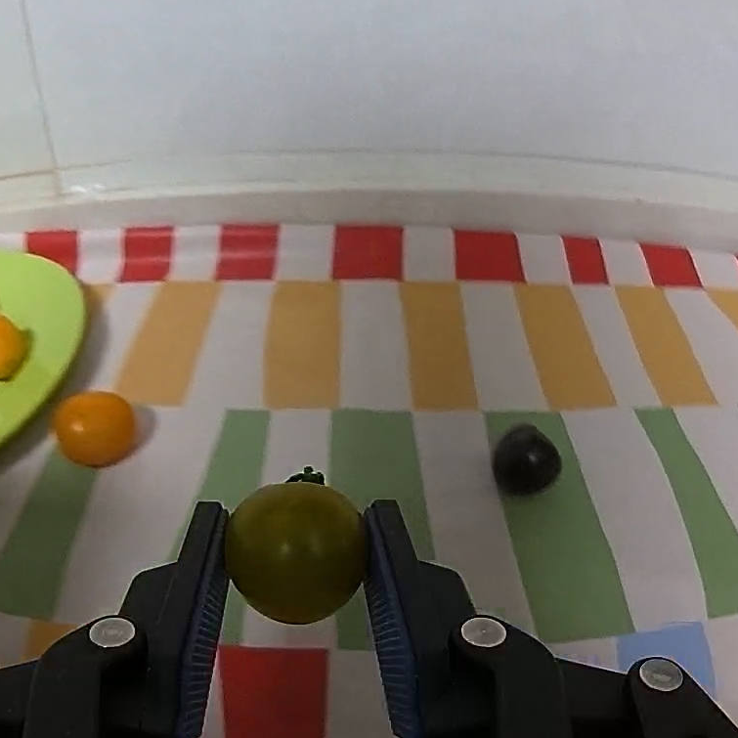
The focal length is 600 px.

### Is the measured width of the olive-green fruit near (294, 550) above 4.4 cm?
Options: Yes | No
No

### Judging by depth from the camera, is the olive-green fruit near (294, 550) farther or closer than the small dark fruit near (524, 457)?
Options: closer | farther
closer

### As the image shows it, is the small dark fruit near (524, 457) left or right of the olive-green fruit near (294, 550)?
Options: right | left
right

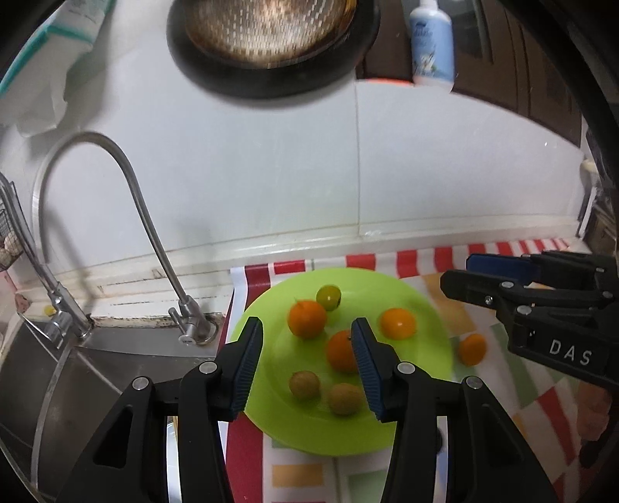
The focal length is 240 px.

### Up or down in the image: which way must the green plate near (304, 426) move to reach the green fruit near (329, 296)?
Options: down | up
up

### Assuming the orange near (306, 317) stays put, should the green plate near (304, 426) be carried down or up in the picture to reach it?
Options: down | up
up

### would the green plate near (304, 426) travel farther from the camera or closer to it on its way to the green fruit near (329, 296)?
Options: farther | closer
farther

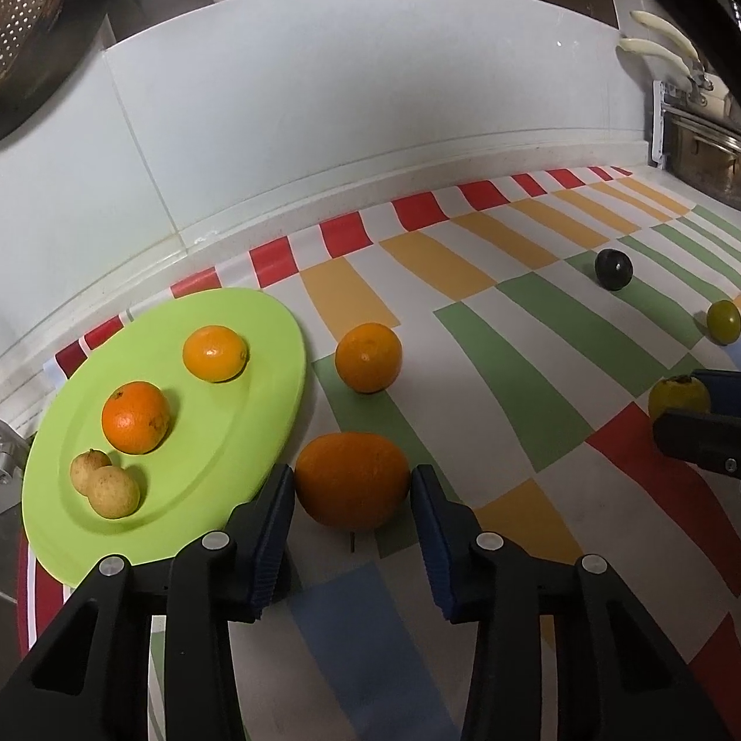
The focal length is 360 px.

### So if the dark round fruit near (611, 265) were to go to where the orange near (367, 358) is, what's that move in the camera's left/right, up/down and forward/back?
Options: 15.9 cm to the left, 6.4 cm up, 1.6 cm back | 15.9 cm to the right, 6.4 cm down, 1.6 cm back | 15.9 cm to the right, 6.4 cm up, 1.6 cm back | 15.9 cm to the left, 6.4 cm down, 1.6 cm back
15.9 cm to the left, 6.4 cm down, 1.6 cm back

